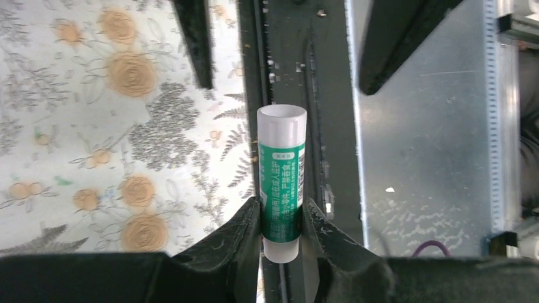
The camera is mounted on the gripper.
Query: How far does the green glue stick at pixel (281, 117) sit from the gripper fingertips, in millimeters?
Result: About 55 millimetres
